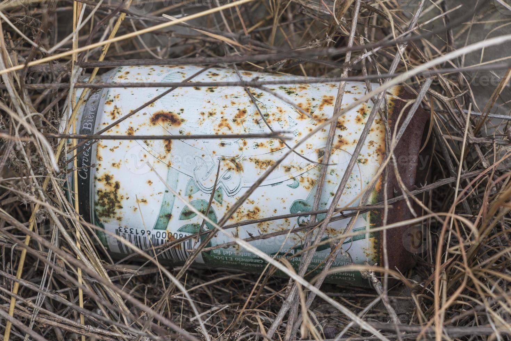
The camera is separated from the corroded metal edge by 20 cm.
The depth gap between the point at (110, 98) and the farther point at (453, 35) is 4 cm.
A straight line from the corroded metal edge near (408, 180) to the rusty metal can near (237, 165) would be 5 cm long.
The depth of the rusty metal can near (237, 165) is 20 cm.
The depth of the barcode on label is 21 cm.
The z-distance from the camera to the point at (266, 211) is 20 cm.
